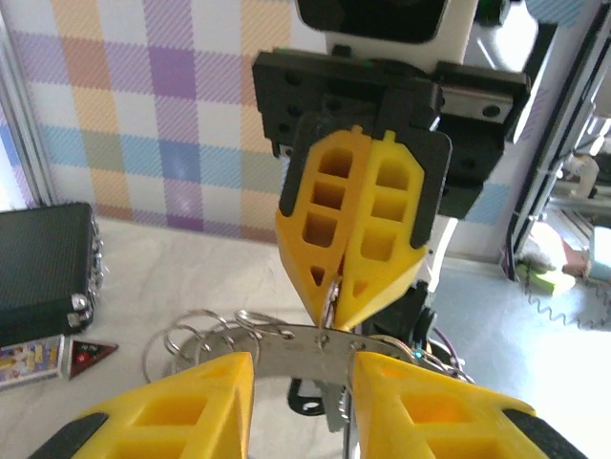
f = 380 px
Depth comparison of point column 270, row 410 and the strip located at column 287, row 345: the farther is point column 270, row 410.
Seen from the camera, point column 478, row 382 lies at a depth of 51cm.
